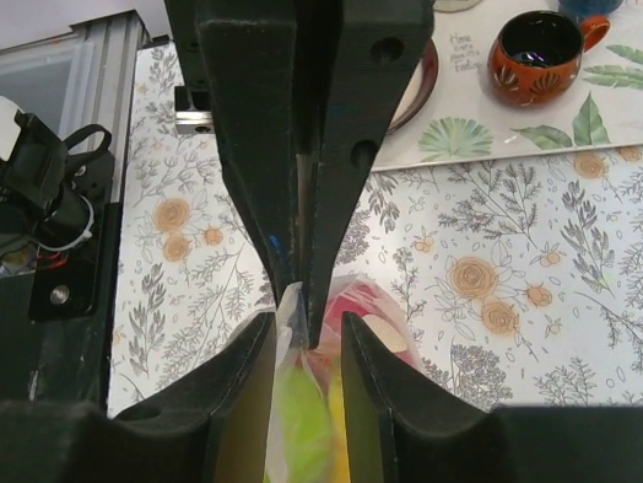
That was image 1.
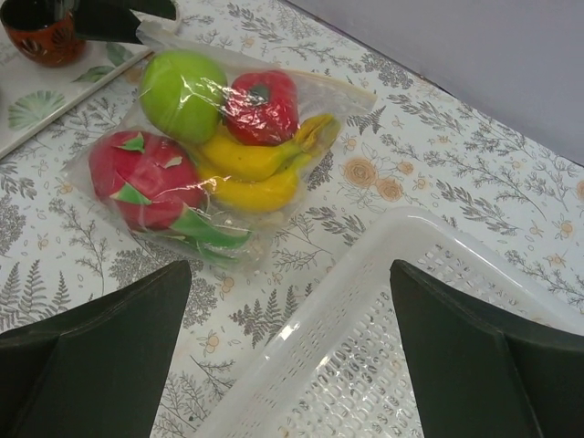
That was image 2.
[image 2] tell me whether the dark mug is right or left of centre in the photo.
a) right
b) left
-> b
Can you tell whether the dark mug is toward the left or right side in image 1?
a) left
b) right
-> b
